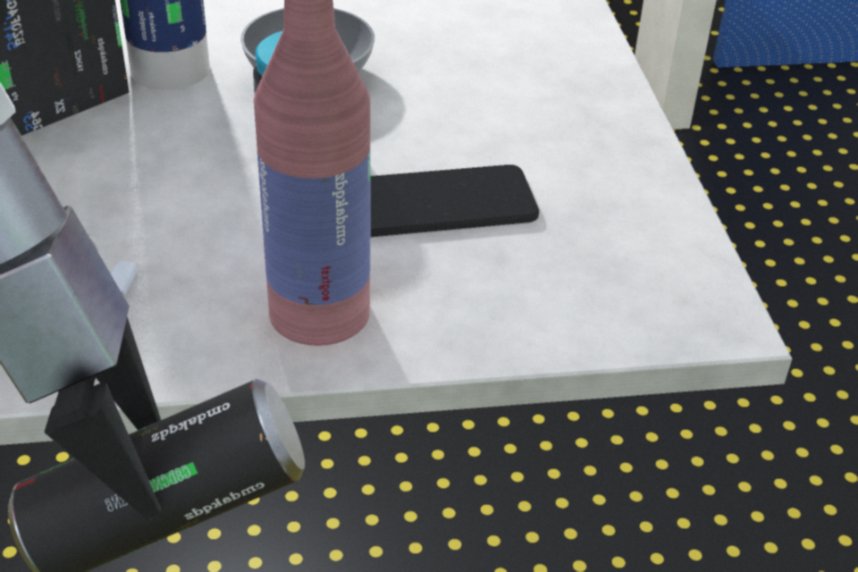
Measure how much further back the phone seen at <450, 200> is relative to the can seen at <181, 475>. Use a full sentence. Answer: Seen from the camera, the phone seen at <450, 200> lies further off than the can seen at <181, 475> by about 0.447 m.
How far is point <190, 65> from where the picture was taken? Use a full sentence. Answer: The distance between the lens and point <190, 65> is 1.128 m.
Given point <203, 528> and point <123, 188>, return the one closer to the camera. Use a full sentence. Answer: Between point <203, 528> and point <123, 188>, the one more in the foreground is point <123, 188>.
From the camera, how far is point <731, 118>? Use a full sentence. Answer: In this image, the depth of point <731, 118> is roughly 2.614 m.
How much distance separates the camera from point <147, 63>? Use a full sentence. Answer: The estimated depth of point <147, 63> from the camera is 1.117 m.
between point <762, 41> and point <115, 374> which is further from camera
Use a full sentence. Answer: Between point <762, 41> and point <115, 374>, the one lying at greater depth is point <762, 41>.
How far off is the phone seen at <450, 200> from the can seen at <181, 475>? Use a full sentence. Answer: The segment joining the can seen at <181, 475> and the phone seen at <450, 200> has a length of 0.493 m.
What's the as-the-crow-flies distance from point <123, 188> to point <203, 528>? Use a full sentence. Answer: Going straight from point <123, 188> to point <203, 528> covers 0.845 m.
